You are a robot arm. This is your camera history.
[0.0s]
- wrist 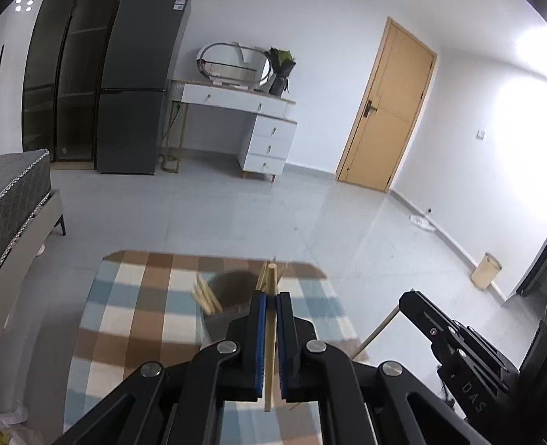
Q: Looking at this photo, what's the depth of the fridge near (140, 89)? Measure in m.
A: Roughly 1.27 metres from the viewpoint.
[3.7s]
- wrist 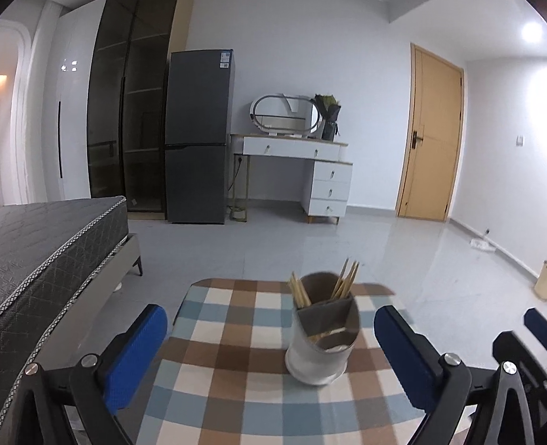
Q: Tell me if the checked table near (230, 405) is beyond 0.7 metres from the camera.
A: No.
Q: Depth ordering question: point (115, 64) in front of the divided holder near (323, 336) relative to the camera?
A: No.
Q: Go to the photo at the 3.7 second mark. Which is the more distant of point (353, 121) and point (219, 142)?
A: It's point (353, 121).
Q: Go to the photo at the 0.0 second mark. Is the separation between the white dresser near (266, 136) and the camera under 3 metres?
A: Yes.
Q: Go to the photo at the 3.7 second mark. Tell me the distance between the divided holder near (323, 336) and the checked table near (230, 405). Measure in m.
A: Just about 0.19 metres.
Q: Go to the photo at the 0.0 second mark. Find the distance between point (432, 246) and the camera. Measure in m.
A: About 2.08 metres from the camera.
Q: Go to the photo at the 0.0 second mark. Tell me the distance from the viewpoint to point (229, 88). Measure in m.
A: Around 1.51 metres.
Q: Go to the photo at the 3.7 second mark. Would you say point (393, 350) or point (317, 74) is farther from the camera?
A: point (317, 74)
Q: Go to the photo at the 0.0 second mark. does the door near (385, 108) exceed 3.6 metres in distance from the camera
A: No.
